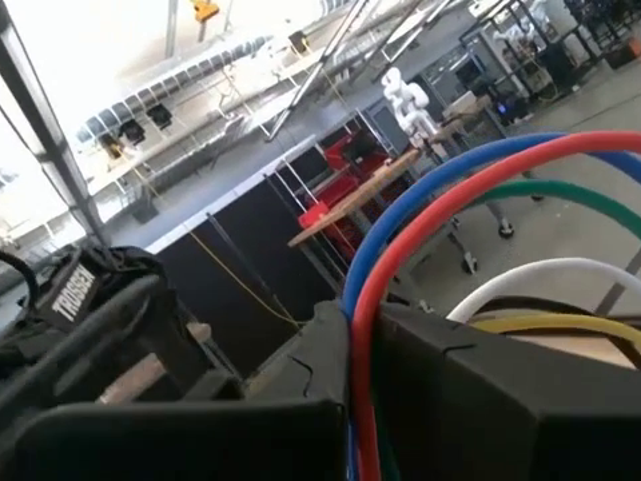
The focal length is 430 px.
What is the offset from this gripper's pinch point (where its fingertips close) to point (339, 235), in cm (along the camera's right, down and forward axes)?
(17.0, -6.2, 396.6)

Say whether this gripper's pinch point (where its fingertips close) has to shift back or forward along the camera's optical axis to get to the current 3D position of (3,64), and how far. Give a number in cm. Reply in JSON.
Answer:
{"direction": "forward", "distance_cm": 160.6}

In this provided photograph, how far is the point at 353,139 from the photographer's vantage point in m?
4.505

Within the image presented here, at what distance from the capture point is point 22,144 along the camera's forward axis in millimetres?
2404

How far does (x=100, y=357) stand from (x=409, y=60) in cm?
555.4

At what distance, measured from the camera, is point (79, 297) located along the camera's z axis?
38.0cm

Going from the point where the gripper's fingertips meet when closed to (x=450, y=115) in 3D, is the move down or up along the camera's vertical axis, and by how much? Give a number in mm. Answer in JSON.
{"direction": "up", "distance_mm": 1024}

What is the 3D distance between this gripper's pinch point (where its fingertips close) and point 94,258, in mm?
400

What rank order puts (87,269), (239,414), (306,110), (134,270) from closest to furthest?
(239,414), (87,269), (134,270), (306,110)

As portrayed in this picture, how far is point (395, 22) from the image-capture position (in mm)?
5162

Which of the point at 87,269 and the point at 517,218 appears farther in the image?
the point at 517,218

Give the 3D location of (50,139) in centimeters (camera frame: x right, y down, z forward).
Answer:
(-154.9, -57.7, 243.9)

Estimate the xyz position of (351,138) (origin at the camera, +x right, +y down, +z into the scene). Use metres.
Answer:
(0.329, -1.078, 4.577)

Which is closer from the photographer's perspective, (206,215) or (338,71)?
(206,215)

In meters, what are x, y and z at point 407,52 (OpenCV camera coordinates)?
(1.041, -2.239, 5.164)

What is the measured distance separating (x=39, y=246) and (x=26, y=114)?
236.9cm

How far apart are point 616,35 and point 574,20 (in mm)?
497

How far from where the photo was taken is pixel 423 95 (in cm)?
340.7

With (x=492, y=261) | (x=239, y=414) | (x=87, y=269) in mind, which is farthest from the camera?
(x=492, y=261)

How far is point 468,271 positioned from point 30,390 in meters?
3.447

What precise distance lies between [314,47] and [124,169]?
2511mm

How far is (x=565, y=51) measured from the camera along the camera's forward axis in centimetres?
518.0

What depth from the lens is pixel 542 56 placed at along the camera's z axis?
5204 mm

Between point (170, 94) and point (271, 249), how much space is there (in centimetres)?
185.5

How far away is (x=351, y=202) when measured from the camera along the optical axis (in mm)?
3083

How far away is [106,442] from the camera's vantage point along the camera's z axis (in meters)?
0.036
